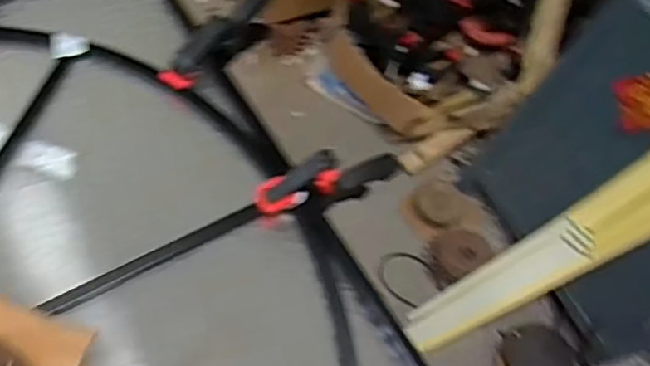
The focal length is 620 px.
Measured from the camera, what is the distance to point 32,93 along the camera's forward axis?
0.645 meters

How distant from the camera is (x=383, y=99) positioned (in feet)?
5.388

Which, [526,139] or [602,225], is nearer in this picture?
[602,225]

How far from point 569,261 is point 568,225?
0.064 metres

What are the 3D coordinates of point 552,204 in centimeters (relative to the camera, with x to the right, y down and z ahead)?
(48.2, 4.8, 147.8)

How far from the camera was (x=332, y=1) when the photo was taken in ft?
5.605

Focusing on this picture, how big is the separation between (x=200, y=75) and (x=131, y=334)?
11.75 inches

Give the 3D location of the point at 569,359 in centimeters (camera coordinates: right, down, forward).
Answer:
(52.3, 39.2, 149.4)

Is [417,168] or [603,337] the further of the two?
[417,168]

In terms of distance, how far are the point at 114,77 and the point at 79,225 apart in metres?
0.178

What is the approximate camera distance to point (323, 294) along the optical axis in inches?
24.50

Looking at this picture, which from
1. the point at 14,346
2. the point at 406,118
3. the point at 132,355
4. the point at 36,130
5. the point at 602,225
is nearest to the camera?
the point at 14,346

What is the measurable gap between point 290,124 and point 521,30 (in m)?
0.695

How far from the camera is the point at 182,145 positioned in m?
0.655

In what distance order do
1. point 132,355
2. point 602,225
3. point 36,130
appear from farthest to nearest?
point 602,225, point 36,130, point 132,355

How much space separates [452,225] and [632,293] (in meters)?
0.470

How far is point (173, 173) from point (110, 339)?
7.22 inches

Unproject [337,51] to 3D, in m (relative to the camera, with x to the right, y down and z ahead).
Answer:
(0.020, -0.356, 1.708)

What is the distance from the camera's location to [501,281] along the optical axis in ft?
4.308

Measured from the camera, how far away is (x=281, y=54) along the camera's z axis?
1.793m

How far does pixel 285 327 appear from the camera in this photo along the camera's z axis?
1.982 ft

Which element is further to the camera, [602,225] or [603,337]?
[603,337]

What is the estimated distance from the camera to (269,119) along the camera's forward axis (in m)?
1.702
